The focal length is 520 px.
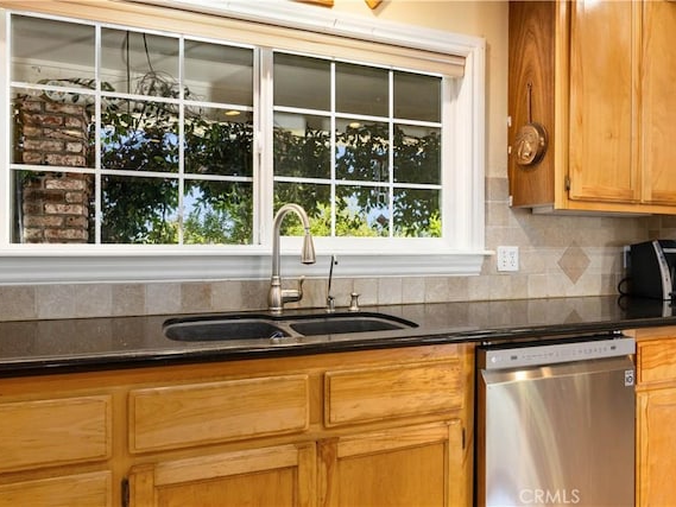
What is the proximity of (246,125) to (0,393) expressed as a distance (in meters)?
1.28

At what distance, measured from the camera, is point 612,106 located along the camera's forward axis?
2.22 metres

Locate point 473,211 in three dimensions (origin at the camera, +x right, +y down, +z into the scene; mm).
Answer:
(600, -184, 2308)

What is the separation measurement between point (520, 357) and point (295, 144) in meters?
1.19

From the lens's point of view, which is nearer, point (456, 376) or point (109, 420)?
point (109, 420)

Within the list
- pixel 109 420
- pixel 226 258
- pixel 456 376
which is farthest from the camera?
pixel 226 258

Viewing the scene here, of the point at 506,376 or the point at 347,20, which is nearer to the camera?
the point at 506,376

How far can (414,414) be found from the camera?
1494 mm

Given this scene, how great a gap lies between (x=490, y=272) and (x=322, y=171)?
2.90 ft

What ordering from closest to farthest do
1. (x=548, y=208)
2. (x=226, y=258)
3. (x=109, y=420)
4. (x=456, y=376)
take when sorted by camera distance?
1. (x=109, y=420)
2. (x=456, y=376)
3. (x=226, y=258)
4. (x=548, y=208)

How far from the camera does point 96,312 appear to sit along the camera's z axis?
69.3 inches

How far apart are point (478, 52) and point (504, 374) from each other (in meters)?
1.46

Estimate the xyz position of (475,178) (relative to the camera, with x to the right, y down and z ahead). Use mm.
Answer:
(609, -331, 2304)

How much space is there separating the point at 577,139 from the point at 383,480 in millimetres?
1568

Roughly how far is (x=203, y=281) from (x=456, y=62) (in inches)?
56.2

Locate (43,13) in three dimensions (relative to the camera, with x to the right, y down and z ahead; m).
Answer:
(-0.96, -0.78, 1.69)

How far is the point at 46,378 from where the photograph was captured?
1.16 metres

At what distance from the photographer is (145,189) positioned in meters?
1.91

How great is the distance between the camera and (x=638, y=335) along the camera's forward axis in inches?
70.9

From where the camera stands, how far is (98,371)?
1192 millimetres

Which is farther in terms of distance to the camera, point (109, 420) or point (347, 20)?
point (347, 20)

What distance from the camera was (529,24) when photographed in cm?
227

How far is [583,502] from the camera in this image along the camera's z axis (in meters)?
1.67
